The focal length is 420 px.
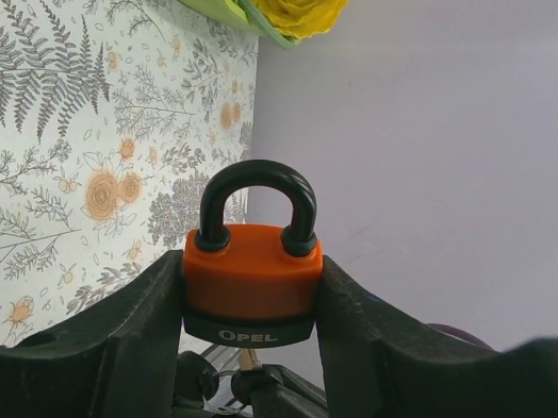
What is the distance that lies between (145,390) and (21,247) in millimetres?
254

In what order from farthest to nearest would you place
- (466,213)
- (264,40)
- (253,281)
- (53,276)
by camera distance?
(264,40)
(466,213)
(53,276)
(253,281)

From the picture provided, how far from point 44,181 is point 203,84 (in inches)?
11.02

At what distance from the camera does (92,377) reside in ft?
0.193

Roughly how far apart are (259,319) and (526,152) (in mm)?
637

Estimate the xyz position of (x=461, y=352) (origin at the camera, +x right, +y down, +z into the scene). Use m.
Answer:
(0.029, 0.023, 0.067)

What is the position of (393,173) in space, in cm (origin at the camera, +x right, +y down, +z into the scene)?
(18.4, -5.7, 68.9)

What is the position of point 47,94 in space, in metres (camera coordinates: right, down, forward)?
(-0.172, -0.085, 0.298)

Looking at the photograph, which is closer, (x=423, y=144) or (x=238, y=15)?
(x=238, y=15)

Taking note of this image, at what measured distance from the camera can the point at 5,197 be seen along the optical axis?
10.70 inches

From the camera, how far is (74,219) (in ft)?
1.101

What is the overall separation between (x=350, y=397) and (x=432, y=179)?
634mm

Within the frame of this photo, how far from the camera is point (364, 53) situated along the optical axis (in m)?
0.688

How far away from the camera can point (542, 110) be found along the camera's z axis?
62.7 cm

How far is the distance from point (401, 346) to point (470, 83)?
67.2cm

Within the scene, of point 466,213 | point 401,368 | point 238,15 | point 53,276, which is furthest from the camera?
point 466,213

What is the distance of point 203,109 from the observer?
53.8 cm

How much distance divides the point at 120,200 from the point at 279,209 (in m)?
0.380

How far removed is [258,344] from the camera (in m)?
0.137

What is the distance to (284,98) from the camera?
2.385 ft

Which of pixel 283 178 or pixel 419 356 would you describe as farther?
pixel 283 178

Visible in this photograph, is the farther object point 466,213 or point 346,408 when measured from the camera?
point 466,213

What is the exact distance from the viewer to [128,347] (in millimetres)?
76
